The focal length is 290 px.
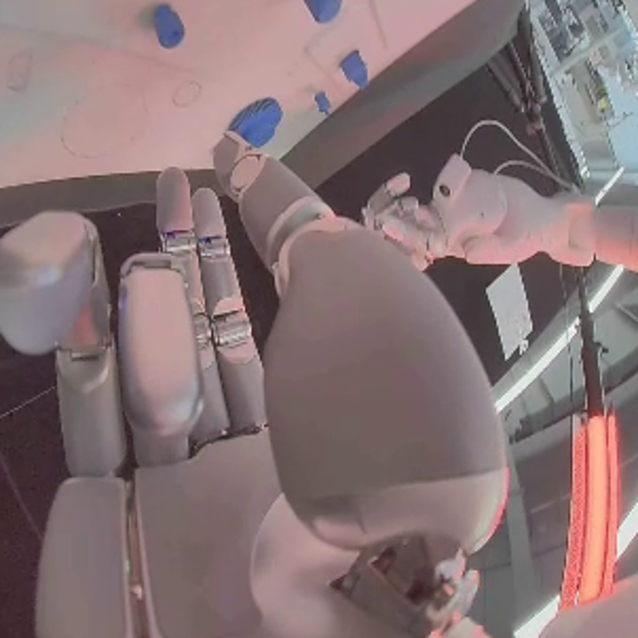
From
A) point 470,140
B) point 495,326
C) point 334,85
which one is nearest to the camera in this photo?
point 334,85

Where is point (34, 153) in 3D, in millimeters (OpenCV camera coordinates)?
(-185, -80, 112)

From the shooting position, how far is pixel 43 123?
0.332 ft

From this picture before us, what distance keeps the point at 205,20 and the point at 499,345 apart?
1.308 meters

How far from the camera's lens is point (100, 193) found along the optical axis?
20.1 cm

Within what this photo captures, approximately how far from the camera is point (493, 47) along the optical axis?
46.3cm

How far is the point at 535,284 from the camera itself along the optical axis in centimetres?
103.5

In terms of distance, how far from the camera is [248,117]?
0.762 ft

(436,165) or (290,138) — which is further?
(436,165)

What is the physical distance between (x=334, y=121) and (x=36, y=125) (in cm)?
40.3

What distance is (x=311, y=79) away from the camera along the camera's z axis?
9.72 inches

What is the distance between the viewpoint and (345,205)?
82.5 centimetres

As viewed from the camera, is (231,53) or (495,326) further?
(495,326)

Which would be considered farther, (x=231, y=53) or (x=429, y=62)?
(x=429, y=62)

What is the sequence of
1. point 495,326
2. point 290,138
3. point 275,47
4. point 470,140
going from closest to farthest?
point 275,47
point 290,138
point 470,140
point 495,326

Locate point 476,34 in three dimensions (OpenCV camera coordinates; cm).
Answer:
(29.3, -37.7, 35.6)

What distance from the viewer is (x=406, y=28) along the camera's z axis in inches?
9.37

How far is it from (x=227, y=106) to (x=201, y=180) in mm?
119

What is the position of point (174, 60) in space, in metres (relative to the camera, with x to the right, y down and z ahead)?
(-0.087, -0.126, 0.129)

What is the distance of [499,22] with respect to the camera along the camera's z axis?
1.133 feet

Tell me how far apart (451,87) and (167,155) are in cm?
74.6

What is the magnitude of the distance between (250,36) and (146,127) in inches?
3.87

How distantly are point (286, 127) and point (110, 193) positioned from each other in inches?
8.67
